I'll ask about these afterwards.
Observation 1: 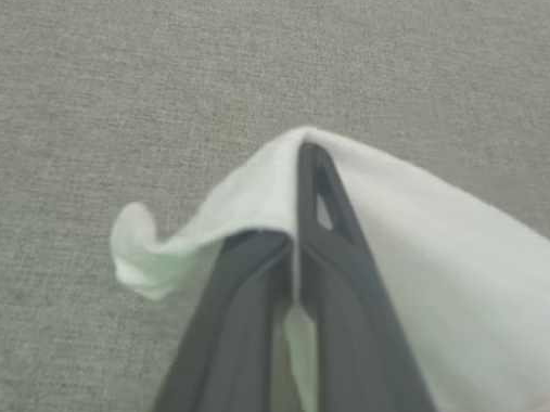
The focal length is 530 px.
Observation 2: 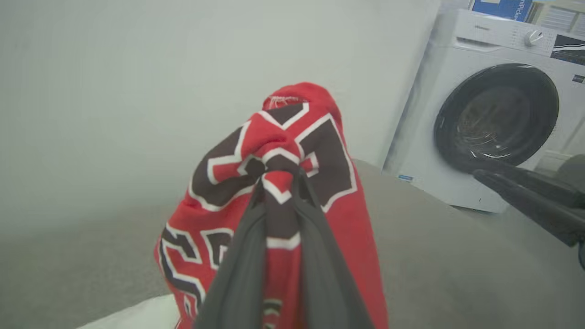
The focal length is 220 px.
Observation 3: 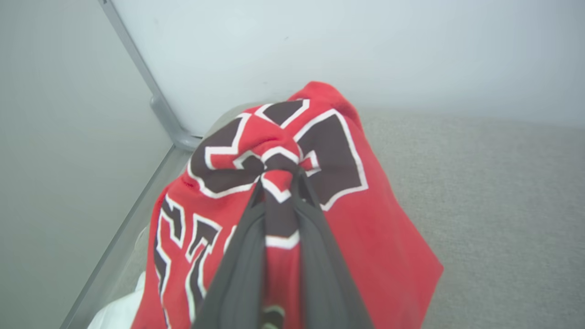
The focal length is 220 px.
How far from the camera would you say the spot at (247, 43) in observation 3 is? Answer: 507 millimetres
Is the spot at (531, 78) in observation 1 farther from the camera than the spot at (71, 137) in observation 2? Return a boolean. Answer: false
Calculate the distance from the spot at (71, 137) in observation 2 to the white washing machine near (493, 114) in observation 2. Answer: 1414 millimetres
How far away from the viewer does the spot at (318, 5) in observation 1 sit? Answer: 254 millimetres
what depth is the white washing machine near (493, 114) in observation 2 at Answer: 946 millimetres
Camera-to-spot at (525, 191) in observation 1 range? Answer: 206 millimetres
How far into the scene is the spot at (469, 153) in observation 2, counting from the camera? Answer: 1035 millimetres
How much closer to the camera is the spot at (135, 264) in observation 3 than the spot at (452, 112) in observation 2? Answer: 791 millimetres
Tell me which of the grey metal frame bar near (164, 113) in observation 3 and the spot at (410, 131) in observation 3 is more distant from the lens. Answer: the grey metal frame bar near (164, 113) in observation 3
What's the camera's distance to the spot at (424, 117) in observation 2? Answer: 1092 millimetres
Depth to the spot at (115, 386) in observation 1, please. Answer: 154 millimetres
